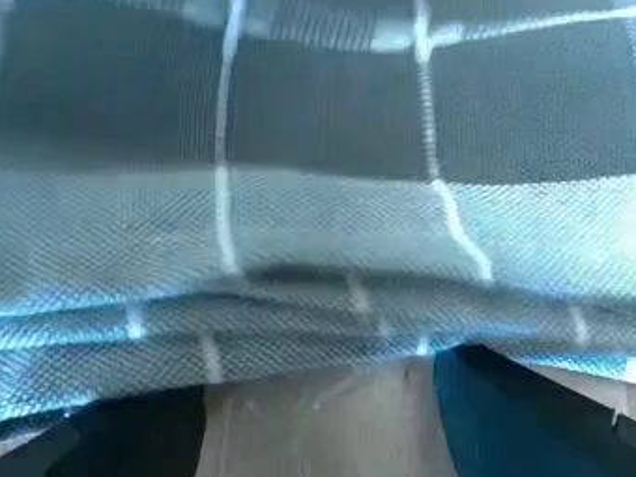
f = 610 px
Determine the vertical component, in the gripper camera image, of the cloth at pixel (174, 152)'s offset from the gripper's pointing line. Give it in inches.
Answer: 1.5 in up
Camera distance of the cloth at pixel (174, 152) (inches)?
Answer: 3.9 in
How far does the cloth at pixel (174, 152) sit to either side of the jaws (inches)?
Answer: 1.0 in left
